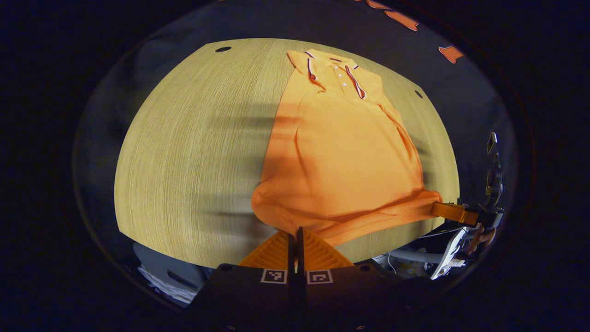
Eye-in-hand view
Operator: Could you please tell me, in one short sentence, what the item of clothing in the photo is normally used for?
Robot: It is normally worn on the upper body.
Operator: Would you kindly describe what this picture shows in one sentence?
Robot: An orange polo shirt lies on a wooden table, seen through a wide-angle camera with a gripper at the bottom edge.
Operator: Of pixel (308, 235) and pixel (377, 188), which has the smaller depth? Use a full sentence.
Robot: Checking pixel (308, 235) against pixel (377, 188), the one with less depth is pixel (308, 235).
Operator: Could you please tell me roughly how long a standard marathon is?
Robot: About 42 kilometres.
Operator: Compare the depth of the table at (184, 152) and pixel (327, 262); which is closer to the camera? Use a full sentence.
Robot: Between pixel (327, 262) and the table at (184, 152), the nearer to the camera turns out to be pixel (327, 262).
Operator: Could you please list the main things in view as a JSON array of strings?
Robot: ["orange polo shirt", "wooden table", "orange gripper fingers", "black and white square markers"]
Operator: Give the depth of the orange shirt at (341, 152) relative to the camera. I need it in centimeters. Use a full sentence.
Robot: The camera sees the orange shirt at (341, 152) at a depth of 24.2 cm.
